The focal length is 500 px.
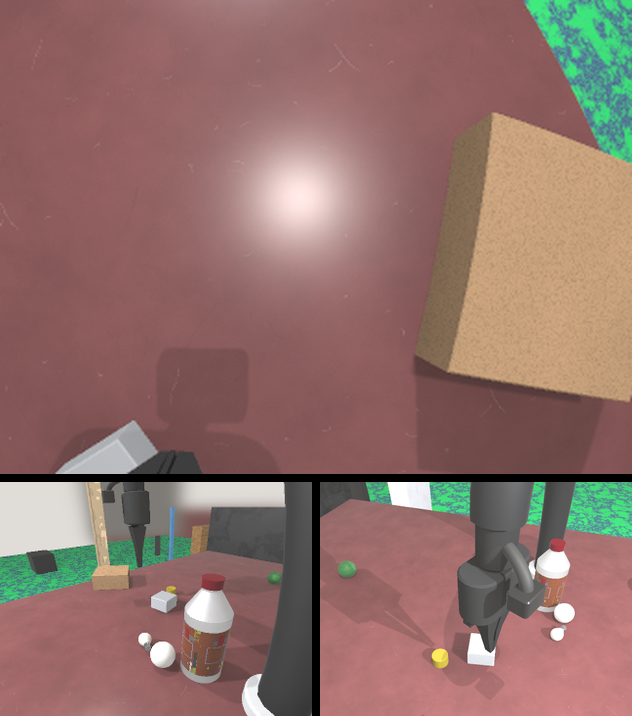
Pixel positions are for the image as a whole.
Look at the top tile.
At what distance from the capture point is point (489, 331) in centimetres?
20.5

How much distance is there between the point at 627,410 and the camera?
265mm

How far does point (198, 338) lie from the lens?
0.789ft

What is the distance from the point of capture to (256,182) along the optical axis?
0.815 feet

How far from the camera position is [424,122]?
260 millimetres

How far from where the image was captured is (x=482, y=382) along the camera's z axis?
25.5 cm

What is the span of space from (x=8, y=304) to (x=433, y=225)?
0.750 ft

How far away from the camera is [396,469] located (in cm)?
24.7

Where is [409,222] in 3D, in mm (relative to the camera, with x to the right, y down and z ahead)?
(48, -8, 256)

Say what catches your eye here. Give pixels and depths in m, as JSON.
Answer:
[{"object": "box", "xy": [542, 263], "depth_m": 0.210}]

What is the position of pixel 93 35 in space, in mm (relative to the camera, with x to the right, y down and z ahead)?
(-119, -114, 245)

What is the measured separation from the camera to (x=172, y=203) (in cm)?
24.3

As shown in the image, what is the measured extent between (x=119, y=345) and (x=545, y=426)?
0.792 feet
